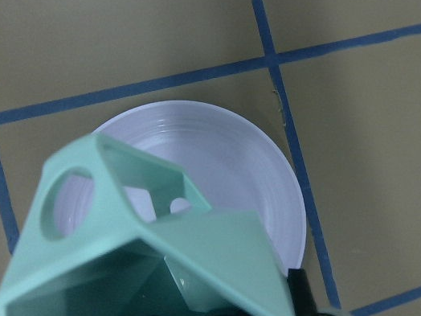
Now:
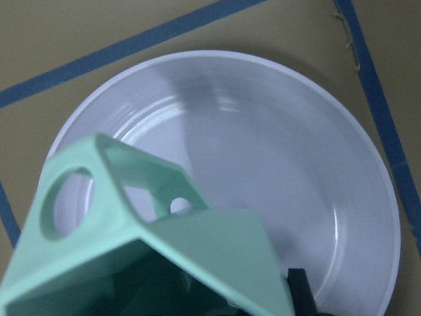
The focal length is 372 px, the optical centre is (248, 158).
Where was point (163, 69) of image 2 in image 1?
[160, 110]
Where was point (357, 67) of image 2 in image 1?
[284, 124]
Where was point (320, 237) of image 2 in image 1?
hidden
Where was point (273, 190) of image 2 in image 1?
[225, 199]
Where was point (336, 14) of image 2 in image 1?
[273, 90]
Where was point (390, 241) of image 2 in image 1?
[298, 235]
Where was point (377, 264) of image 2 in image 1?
[290, 251]
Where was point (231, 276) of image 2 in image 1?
moved
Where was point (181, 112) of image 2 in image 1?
[166, 140]
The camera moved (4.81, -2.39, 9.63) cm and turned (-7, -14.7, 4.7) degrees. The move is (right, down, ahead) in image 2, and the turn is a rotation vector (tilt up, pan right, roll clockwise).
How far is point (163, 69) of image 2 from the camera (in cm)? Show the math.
Match in image 1: (160, 110)
Lens distortion: small
With the camera's turn undone = (160, 110) rotated by (7, 14.7, -4.7) degrees = (251, 68)
Parallax in x = 251 − 163 = 88 px
Pixels from centre = 251 − 248 = 3 px
Depth = (focal length × move right − pixels from centre × move ahead) / parallax = (372 × 4.81 − 3 × 9.63) / 88 = (1789.32 − 28.89) / 88 = 1760.43 / 88 = 20.0 cm
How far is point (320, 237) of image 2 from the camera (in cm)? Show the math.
Match in image 1: hidden, so can't triangulate
Estimated depth ≈ 21.7 cm
